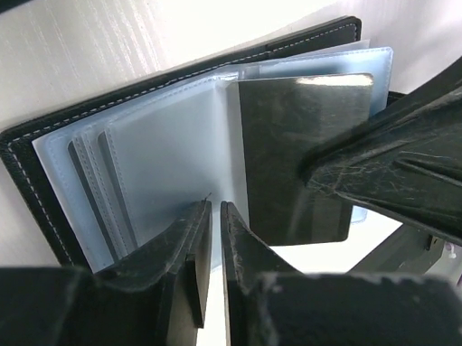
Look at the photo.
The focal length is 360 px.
Tell me whether the grey card at (291, 114) is left or right of the end effector.
a: left b: right
=> b: right
At what distance from the camera does the grey card at (291, 114) appear?
a: 14.0 cm b: 8.0 cm c: 4.5 cm d: 2.6 cm
=> a: 14.0 cm
